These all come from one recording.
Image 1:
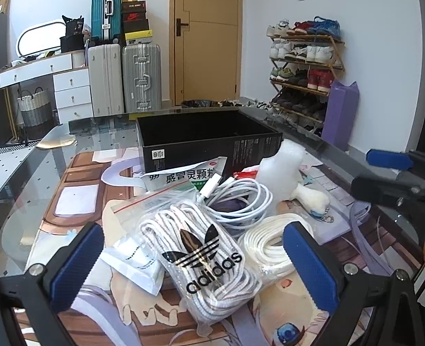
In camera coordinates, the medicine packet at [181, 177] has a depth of 20 centimetres.
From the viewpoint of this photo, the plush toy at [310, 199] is 24 centimetres away.
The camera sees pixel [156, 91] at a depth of 180 centimetres.
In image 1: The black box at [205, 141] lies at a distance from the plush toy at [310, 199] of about 14 centimetres.
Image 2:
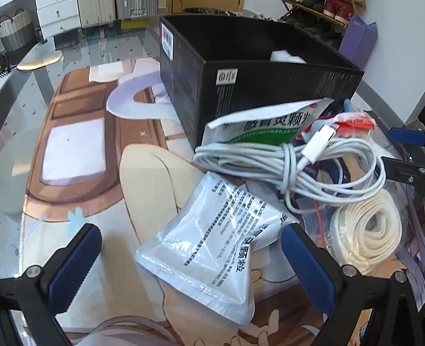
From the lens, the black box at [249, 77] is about 12 centimetres away.
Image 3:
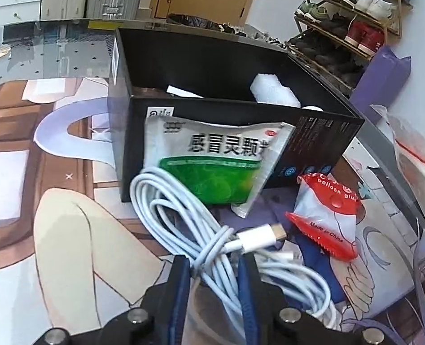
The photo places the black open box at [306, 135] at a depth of 18 centimetres.
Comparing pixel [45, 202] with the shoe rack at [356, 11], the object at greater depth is the shoe rack at [356, 11].
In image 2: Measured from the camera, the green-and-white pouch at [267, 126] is 12 centimetres away.
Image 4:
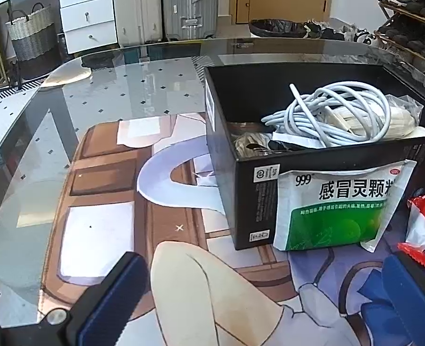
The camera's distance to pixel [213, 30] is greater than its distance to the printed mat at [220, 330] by 161 centimetres.
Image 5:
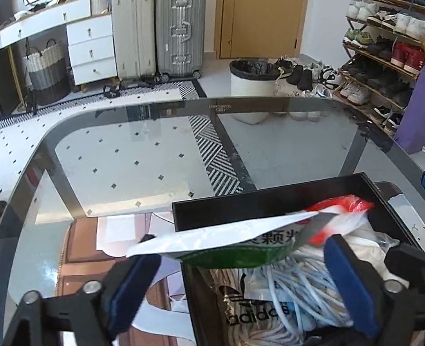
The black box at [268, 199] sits 18 centimetres from the camera.
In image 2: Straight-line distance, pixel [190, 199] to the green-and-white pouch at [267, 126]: 6 centimetres.
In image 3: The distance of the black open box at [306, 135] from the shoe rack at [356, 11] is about 152 centimetres.
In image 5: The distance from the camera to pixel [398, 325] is 4 centimetres.
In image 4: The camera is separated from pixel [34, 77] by 161 centimetres.
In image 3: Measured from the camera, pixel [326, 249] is 18 centimetres away.
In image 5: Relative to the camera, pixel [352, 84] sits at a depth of 152 centimetres.
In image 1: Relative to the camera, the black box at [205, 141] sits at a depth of 23 centimetres.
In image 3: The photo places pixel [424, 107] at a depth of 116 centimetres.
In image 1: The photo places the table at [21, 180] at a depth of 25 centimetres.
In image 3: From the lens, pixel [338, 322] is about 14 centimetres away.
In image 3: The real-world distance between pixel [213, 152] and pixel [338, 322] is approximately 13 centimetres.
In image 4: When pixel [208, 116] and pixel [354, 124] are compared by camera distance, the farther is pixel [208, 116].
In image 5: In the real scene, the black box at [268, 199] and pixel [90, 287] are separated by 14 centimetres, point to point.
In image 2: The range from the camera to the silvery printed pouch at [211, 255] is 11 centimetres.
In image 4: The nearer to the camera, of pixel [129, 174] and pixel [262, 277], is pixel [262, 277].
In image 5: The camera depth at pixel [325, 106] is 50 centimetres.
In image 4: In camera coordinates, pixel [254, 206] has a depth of 15 centimetres.
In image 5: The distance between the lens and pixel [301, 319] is 13 centimetres.
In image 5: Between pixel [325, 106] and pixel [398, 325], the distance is 54 centimetres.
